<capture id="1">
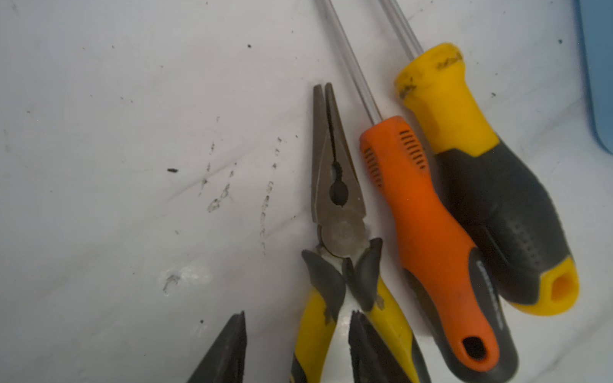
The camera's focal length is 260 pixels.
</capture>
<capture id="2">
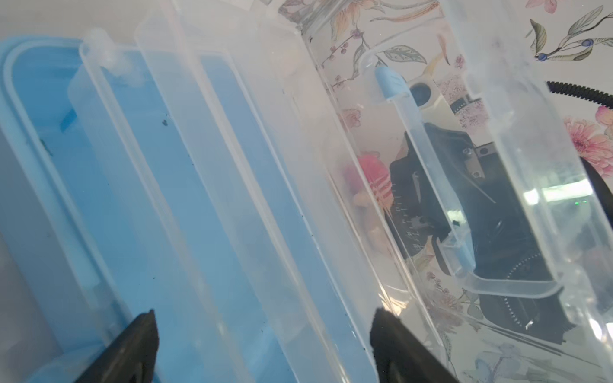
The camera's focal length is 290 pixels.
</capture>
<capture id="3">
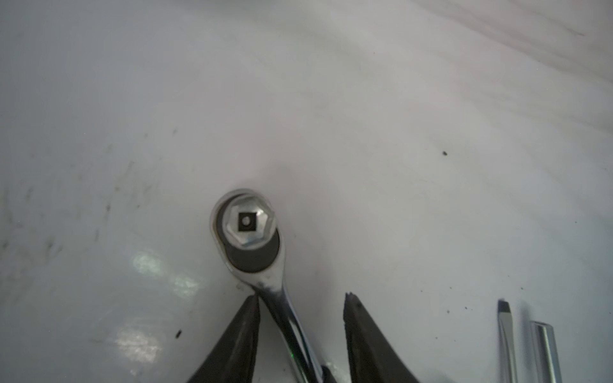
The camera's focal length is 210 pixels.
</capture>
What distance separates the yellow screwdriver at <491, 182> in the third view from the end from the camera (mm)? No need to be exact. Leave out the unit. 98
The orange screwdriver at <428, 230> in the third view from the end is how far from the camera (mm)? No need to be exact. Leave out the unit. 99
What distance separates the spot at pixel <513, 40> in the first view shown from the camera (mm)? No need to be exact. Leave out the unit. 130
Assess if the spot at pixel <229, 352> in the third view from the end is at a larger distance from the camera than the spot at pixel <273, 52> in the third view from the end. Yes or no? No.
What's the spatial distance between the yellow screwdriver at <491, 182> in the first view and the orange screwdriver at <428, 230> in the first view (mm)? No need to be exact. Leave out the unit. 29
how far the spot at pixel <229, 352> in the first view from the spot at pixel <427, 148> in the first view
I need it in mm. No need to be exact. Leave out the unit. 111
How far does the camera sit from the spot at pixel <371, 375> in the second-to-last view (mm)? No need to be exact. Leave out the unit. 191
